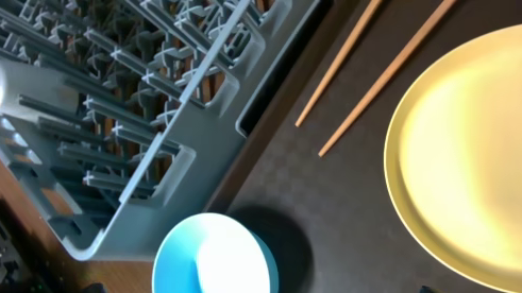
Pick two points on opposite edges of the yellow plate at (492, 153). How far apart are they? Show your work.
Physical size ≈ 17.9 cm
Edge pixels: (492, 33), (492, 287)
Size in pixels = 287 − 33 = 254 px
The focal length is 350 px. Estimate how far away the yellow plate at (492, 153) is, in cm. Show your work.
Depth = focal length × physical size / size in pixels = 350 × 17.9 / 254 = 24.7 cm
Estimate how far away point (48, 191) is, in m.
0.360
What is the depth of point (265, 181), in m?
0.328
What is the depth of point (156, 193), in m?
0.302
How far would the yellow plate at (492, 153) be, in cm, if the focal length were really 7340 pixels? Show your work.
Depth = focal length × physical size / size in pixels = 7340 × 17.9 / 254 = 517.3 cm
